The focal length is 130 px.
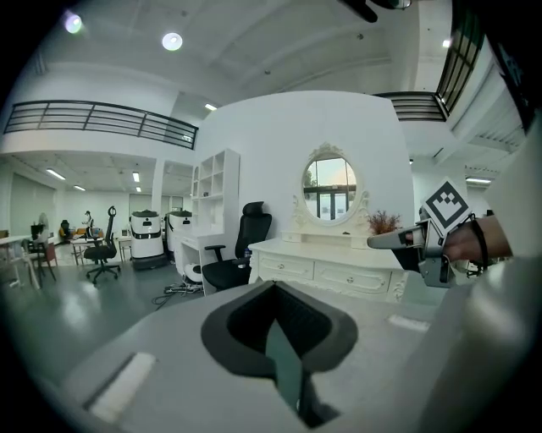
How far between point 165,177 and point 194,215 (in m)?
2.736

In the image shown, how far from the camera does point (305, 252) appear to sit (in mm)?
754

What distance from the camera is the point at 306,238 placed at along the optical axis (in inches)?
39.88

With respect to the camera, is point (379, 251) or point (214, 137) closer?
point (379, 251)

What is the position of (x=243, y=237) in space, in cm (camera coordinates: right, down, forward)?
(-33.6, 23.5, 145.2)

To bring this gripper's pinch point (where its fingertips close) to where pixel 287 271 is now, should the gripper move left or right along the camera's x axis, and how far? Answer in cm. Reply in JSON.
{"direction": "right", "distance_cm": 8.4}

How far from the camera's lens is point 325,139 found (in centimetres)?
103.9

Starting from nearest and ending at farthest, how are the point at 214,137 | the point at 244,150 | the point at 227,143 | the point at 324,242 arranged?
the point at 324,242
the point at 244,150
the point at 227,143
the point at 214,137

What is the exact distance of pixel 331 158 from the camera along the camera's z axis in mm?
974

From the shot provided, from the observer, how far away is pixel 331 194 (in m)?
0.991

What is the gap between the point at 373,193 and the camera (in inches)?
32.34

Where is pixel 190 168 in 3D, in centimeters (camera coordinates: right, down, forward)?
(-231.4, -137.9, 315.3)

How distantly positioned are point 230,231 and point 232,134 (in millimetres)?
1601

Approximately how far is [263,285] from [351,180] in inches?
42.37

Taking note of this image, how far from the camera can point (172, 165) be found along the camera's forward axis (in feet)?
9.206

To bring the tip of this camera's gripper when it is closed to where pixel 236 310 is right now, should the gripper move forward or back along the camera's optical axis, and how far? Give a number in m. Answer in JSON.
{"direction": "back", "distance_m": 0.048}

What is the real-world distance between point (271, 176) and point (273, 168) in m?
0.090

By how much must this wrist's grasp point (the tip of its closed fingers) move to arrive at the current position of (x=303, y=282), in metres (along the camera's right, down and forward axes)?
(0.174, 0.328, 0.580)

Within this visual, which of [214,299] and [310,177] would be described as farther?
[310,177]

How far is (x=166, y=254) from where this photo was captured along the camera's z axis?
213.6 cm

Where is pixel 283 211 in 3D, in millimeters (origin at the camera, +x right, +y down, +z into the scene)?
(112, -63, 1314)

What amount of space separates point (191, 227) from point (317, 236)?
2187 mm

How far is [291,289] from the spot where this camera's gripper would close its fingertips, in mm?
22

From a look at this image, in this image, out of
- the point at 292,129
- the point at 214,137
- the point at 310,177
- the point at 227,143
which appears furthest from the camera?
the point at 214,137

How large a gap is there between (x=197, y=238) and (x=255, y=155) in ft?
4.044

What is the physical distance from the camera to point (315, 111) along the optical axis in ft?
3.525

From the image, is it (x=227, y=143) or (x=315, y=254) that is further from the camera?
(x=227, y=143)
